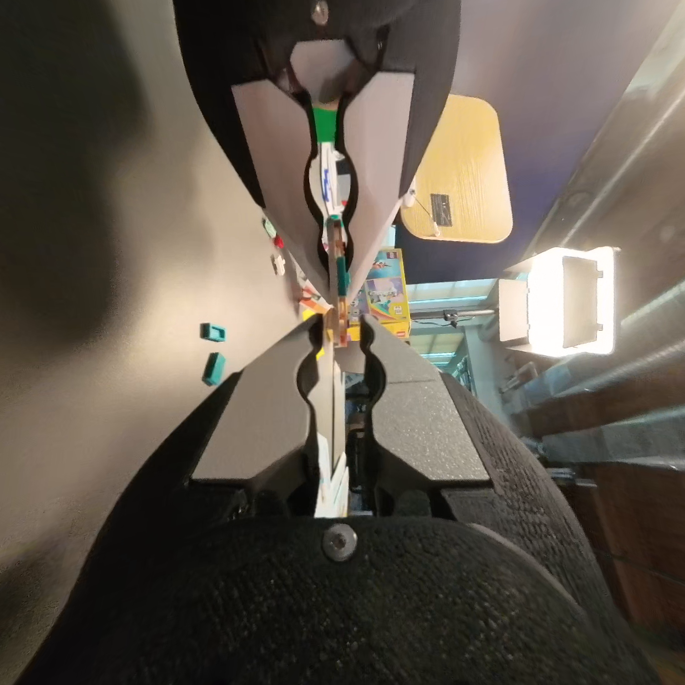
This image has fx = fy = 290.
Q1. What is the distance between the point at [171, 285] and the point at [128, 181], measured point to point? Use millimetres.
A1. 40 mm

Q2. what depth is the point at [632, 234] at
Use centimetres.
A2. 271.3 cm

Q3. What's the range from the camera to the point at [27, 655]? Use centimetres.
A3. 6.9 cm

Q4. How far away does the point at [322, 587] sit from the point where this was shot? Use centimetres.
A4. 4.5 cm

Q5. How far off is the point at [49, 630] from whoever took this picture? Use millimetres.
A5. 74 mm

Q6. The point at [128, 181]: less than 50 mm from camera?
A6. No

